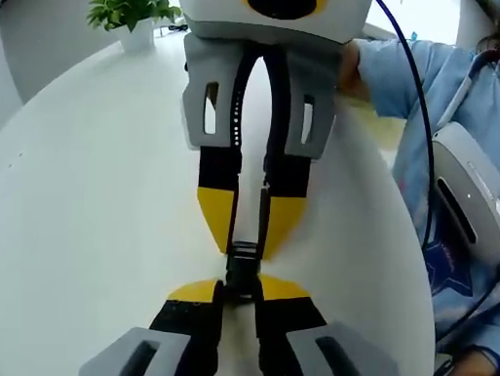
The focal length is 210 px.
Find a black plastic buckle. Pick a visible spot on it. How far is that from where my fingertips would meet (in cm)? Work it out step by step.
Where the fingertips would meet: pixel (228, 262), depth ≈ 12.4 cm
Black plastic buckle: pixel (244, 260), depth ≈ 12.0 cm
Ahead = object depth − fingertip depth = 12.0 − 12.4 = -0.4 cm
Right of the fingertips ≈ 1.0 cm
Down from the fingertips ≈ -0.3 cm
Distance = √(ahead² + right² + down²) = √((-0.4)² + 1.0² + (-0.3)²) = 1.1 cm
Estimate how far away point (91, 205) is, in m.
0.168
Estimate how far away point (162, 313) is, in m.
0.065
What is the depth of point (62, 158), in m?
0.219
